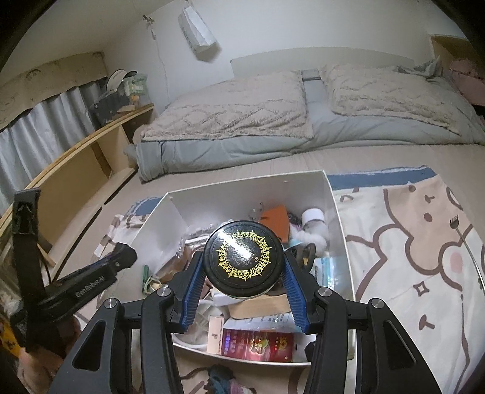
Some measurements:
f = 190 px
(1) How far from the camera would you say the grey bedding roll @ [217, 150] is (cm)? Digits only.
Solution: 64.3
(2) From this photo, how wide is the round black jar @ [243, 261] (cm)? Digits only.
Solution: 4.6
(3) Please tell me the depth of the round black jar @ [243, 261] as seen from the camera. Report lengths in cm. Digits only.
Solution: 10.1
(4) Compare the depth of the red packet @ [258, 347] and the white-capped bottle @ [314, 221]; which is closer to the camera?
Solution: red packet
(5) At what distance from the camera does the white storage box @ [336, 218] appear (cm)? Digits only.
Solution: 19.6
